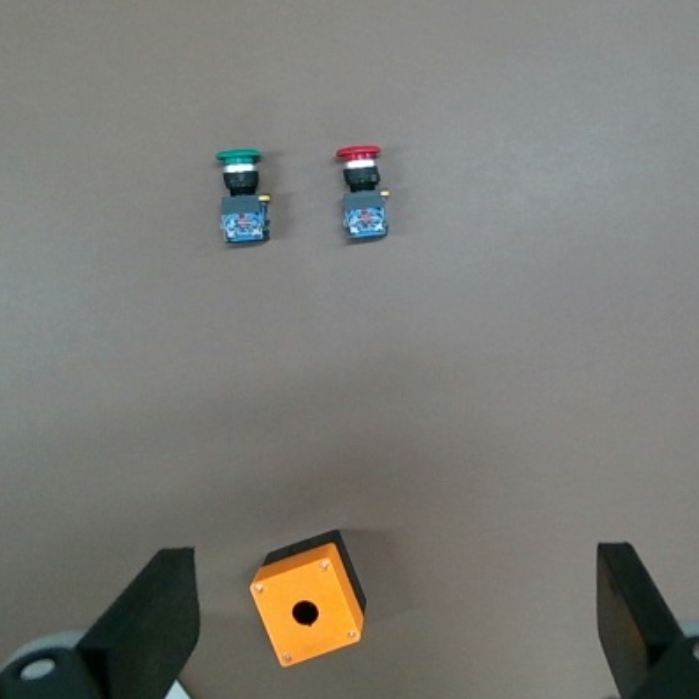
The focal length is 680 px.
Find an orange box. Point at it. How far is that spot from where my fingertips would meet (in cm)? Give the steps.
Where the fingertips would meet: pixel (397, 557), depth ~ 16.4 cm
Orange box: pixel (307, 592), depth ~ 56.8 cm
Ahead = object depth - fingertip depth = 56.8 - 16.4 = 40.4 cm
Right of the fingertips ~ -10.3 cm
Down from the fingertips ~ 17.8 cm
Total distance = sqrt(ahead**2 + right**2 + down**2) = sqrt(40.4**2 + (-10.3)**2 + 17.8**2) = 45.3 cm
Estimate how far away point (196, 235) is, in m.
0.603
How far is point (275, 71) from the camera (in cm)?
59.3
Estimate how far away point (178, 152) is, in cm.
59.7
